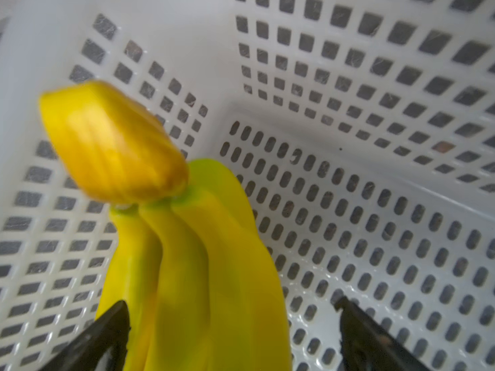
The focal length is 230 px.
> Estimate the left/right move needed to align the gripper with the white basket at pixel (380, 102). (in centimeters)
right 6.1 cm
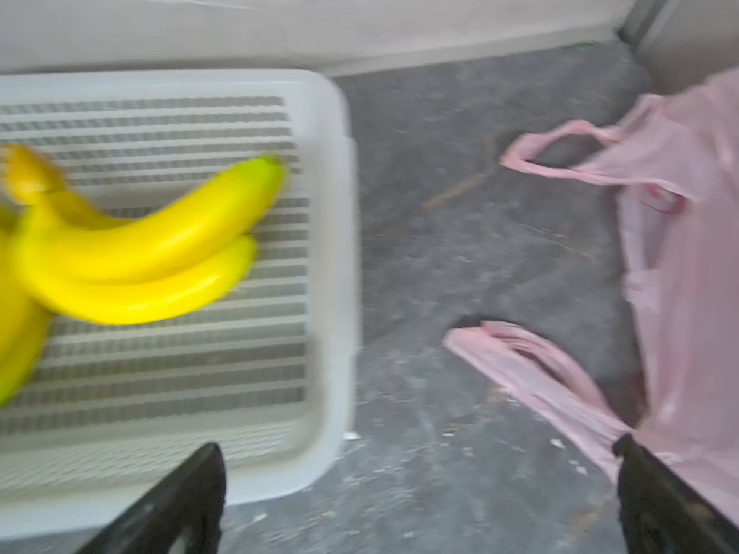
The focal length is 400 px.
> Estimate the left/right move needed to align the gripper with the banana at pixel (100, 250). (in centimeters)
left 20.8 cm
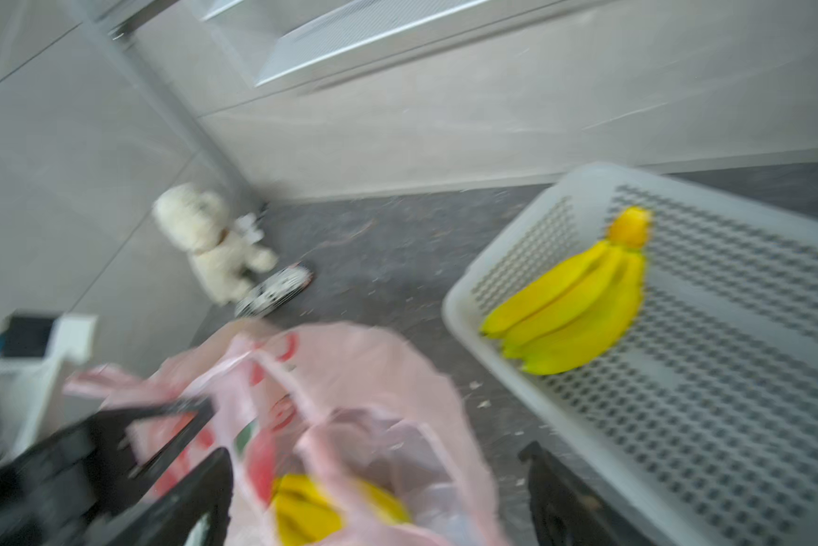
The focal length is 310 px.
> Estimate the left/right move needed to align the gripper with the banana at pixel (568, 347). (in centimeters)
right 16.8 cm
